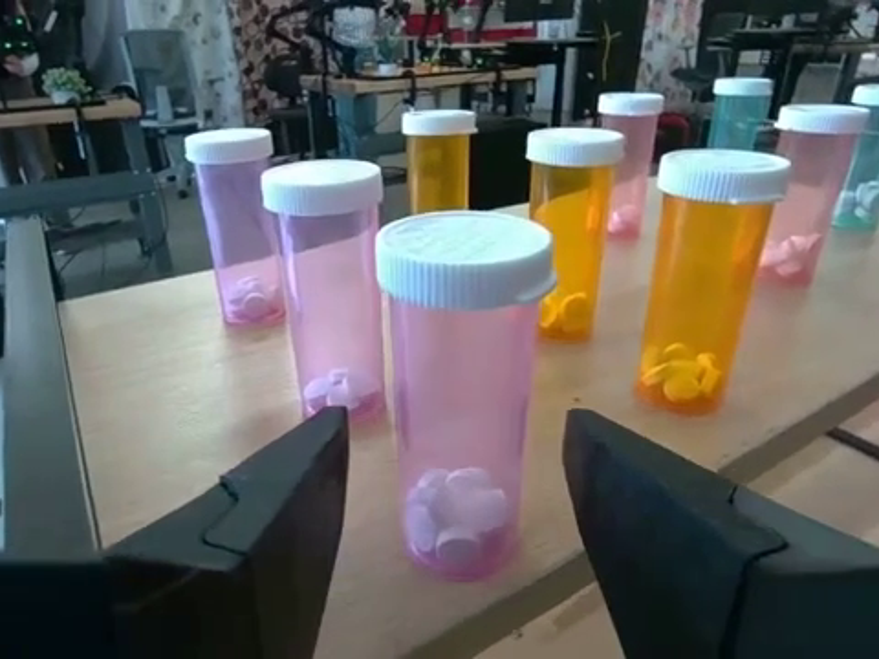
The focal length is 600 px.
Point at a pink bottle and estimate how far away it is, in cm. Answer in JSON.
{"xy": [462, 392], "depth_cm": 9.6}
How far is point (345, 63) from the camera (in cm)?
329.1
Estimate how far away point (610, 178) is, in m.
0.167
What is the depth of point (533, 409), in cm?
15.6
